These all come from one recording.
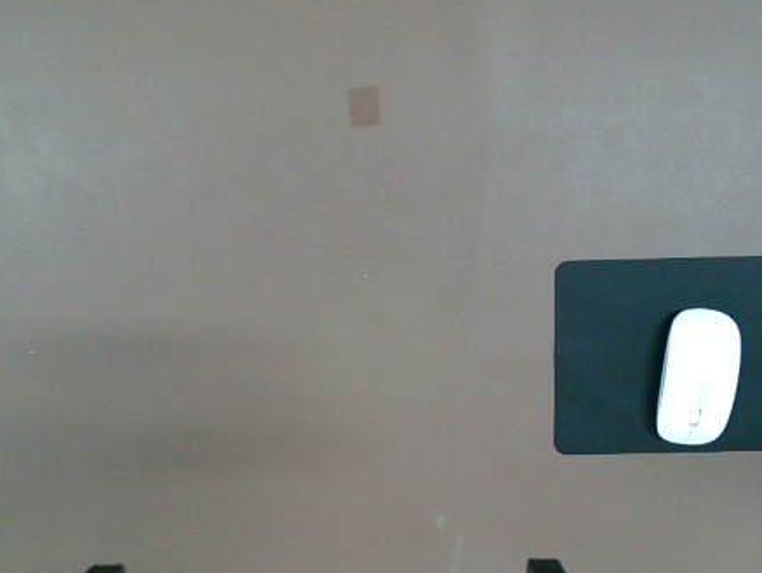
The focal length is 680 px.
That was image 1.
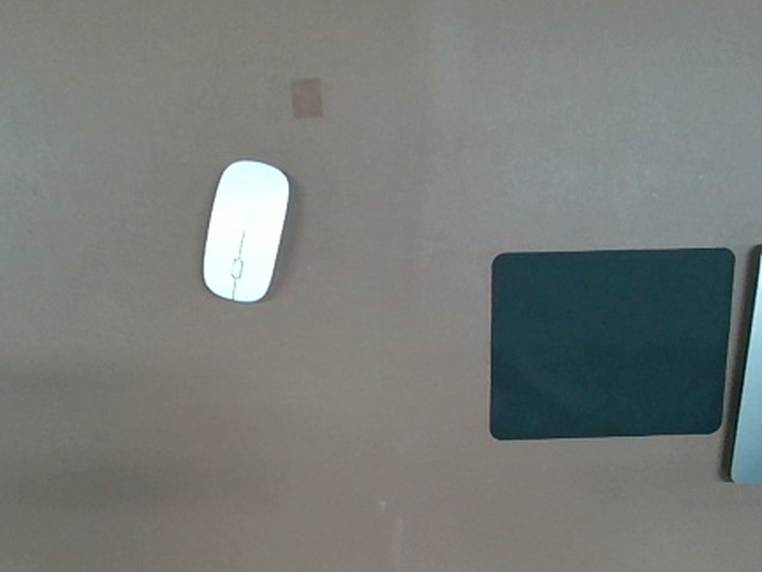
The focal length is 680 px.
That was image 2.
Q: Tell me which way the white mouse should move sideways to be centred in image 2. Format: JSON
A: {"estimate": "right"}
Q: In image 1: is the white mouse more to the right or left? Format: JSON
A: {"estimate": "right"}
